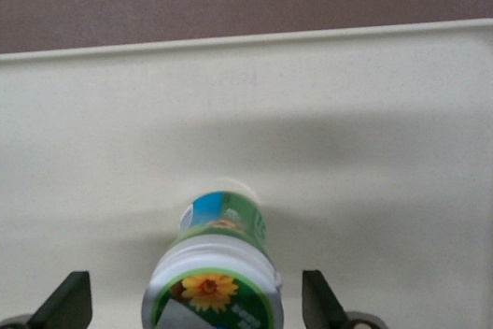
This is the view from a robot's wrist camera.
the tray located at 30,167 L-R distance from jaws (metres): left by 0.106
